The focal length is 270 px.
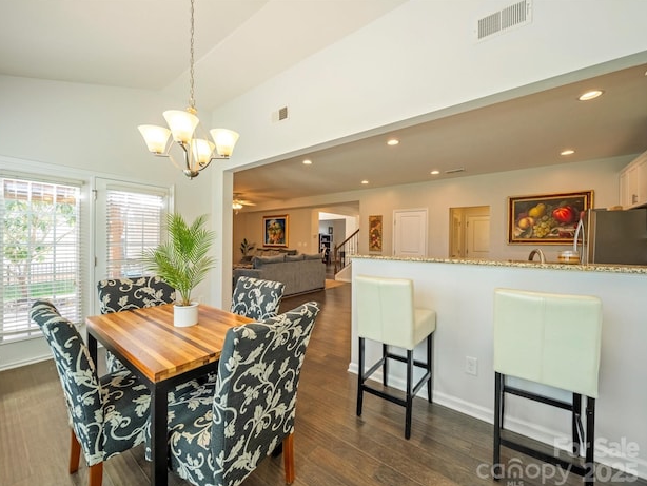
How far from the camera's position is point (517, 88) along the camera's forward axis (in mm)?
1692

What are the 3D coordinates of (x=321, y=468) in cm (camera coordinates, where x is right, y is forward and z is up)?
(-1, 157, -133)

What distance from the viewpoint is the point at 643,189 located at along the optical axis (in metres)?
3.43

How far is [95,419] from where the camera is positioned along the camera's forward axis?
1201mm

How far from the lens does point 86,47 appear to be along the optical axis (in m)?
2.39

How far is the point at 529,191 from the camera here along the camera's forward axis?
17.5 feet

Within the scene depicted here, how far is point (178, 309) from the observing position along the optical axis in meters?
1.77

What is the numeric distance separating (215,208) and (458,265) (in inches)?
136

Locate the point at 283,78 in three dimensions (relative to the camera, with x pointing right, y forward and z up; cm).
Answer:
(-45, 309, 186)

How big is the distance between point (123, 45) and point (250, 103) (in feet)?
4.47

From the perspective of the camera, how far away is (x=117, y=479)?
1479 mm

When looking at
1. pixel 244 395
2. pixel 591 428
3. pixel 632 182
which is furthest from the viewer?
pixel 632 182

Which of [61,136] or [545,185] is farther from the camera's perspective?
[545,185]

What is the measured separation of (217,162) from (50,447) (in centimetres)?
343

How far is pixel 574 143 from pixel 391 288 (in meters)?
4.17

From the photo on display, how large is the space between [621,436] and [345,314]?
11.6ft

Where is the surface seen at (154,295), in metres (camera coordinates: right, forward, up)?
(-1.54, 2.46, -0.48)

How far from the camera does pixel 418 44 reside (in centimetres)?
206

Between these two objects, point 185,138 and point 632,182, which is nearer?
point 185,138

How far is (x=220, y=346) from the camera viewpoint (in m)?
1.46

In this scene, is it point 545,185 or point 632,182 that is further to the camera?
point 545,185

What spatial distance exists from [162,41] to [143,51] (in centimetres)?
28

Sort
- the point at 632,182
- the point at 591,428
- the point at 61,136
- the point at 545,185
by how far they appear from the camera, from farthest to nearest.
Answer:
the point at 545,185, the point at 632,182, the point at 61,136, the point at 591,428
